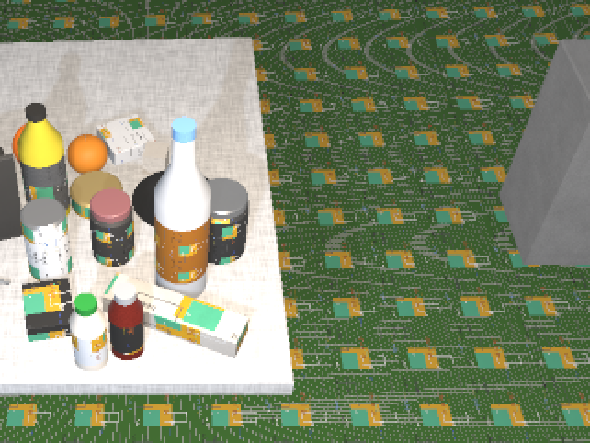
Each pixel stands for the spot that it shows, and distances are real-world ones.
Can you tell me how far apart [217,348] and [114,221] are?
23.3 centimetres

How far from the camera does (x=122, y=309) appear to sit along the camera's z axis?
1157mm

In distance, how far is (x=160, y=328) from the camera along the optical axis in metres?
1.26

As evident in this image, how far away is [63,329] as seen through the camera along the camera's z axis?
1229 mm

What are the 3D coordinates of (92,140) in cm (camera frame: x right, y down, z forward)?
(-32.7, -13.4, 144.5)

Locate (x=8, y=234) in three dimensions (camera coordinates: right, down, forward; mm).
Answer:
(-442, 16, 1347)

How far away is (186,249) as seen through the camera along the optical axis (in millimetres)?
1231

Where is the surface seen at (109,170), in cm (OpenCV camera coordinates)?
(-31.0, -8.8, 149.0)

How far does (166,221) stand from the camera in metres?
1.20

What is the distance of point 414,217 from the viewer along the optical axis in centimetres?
249.6

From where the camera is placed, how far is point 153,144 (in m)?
1.49

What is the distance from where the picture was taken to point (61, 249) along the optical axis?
126.7 centimetres

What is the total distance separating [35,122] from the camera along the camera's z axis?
1.27m
